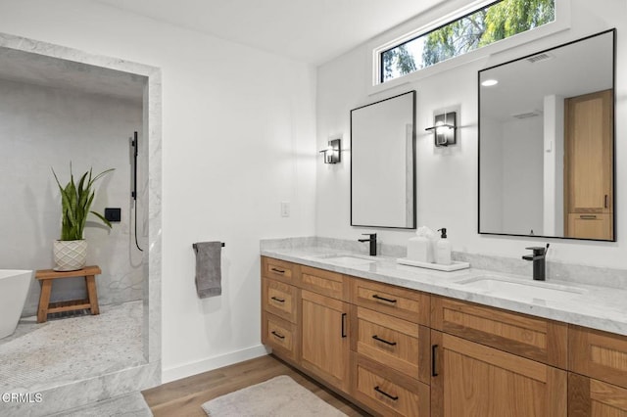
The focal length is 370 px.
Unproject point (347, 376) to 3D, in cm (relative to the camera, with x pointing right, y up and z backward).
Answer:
(21, -105, -231)

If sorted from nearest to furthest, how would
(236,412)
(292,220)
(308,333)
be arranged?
(236,412), (308,333), (292,220)

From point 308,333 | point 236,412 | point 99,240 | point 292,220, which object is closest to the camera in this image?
point 236,412

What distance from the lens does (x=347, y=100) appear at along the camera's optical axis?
3.22 meters

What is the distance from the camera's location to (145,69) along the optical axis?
2.61 metres

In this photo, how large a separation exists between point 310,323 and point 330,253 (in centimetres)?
66

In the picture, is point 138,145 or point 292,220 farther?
point 138,145

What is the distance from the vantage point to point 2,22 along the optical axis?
218 centimetres

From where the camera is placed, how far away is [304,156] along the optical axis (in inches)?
136

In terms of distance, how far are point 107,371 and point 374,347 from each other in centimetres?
177

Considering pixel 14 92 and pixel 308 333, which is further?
pixel 14 92

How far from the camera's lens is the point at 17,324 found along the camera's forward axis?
3.21m

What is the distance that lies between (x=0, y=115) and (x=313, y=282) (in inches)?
139

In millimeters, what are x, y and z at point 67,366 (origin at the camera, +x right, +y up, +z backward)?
(-1671, -1073, -2502)

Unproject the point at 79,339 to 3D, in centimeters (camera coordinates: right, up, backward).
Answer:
(-193, -108, -305)

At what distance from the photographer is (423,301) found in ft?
6.05

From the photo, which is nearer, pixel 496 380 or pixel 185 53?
pixel 496 380

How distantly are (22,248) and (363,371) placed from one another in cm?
360

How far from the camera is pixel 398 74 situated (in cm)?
285

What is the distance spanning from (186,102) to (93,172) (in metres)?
1.99

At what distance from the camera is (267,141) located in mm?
3240

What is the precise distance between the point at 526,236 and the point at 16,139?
4.54 meters

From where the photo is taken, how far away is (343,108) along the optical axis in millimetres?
3260
